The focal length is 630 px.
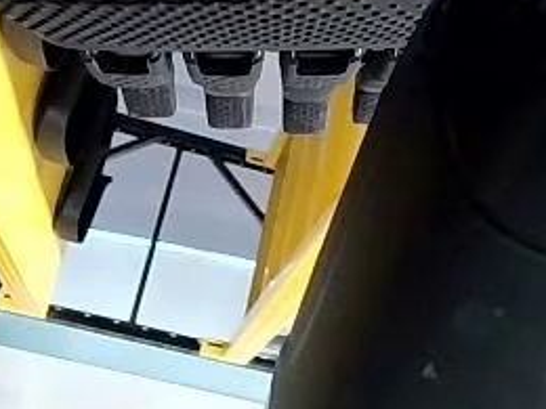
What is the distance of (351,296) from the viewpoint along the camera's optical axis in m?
0.068

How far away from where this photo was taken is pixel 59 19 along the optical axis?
86 mm

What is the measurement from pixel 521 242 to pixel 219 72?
0.283 ft

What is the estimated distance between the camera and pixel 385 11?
0.249 ft

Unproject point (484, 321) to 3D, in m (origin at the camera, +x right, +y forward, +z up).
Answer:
(0.020, 0.060, -0.011)

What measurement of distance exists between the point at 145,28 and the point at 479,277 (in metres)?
0.055

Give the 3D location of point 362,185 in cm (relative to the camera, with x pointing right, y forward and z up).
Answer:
(0.9, 6.7, 0.2)

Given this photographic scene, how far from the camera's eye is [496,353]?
61mm

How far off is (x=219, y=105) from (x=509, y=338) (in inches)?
4.25

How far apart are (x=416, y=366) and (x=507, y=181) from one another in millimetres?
22

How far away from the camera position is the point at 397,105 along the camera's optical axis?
6.2 cm

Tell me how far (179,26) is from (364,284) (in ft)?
0.138

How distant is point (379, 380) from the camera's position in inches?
2.66

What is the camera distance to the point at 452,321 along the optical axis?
0.061 meters

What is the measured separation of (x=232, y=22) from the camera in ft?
0.262

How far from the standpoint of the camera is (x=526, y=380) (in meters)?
0.062

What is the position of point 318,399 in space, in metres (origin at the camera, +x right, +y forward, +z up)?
(0.005, 0.074, -0.023)
